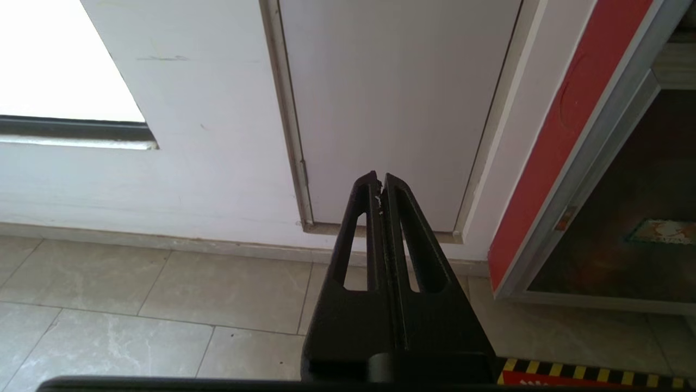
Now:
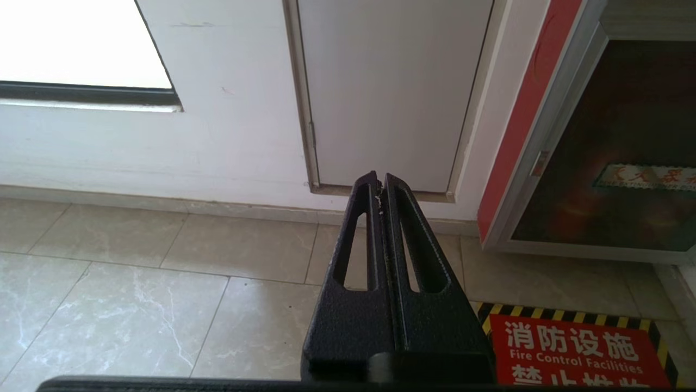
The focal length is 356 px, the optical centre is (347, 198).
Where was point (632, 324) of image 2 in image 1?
[663, 383]
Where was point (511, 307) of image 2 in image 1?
[526, 362]
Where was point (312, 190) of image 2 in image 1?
[305, 229]
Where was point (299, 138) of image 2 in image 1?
[290, 177]
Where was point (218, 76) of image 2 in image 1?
[195, 113]
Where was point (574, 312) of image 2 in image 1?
[597, 369]
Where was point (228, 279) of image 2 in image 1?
[213, 328]
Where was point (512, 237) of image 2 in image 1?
[529, 288]
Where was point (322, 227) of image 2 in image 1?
[316, 266]
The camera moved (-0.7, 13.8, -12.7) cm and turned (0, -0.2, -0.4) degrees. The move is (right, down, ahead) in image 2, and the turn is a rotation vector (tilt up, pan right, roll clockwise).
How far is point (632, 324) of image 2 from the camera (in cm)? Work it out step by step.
In image 1: (663, 383)
Lens distortion: small
With the camera's turn undone = (663, 383) rotated by (0, 0.2, 0.4) degrees = (664, 386)
Shift in y = 386 - 324 = 62 px
Pixels from centre = 386 - 198 = 188 px
Depth = (focal length * move down - pixels from centre * move ahead) / shift = (356 * 13.8 - 188 * (-12.7)) / 62 = (4912.8 - (-2387.6)) / 62 = 7300.4 / 62 = 117.7 cm
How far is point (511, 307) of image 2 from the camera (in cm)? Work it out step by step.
In image 1: (526, 362)
Lens distortion: small
With the camera's turn undone = (526, 362) rotated by (0, 0.2, 0.4) degrees = (526, 364)
Shift in y = 364 - 307 = 57 px
Pixels from centre = 364 - 198 = 166 px
Depth = (focal length * move down - pixels from centre * move ahead) / shift = (356 * 13.8 - 166 * (-12.7)) / 57 = (4912.8 - (-2108.2)) / 57 = 7021 / 57 = 123.2 cm
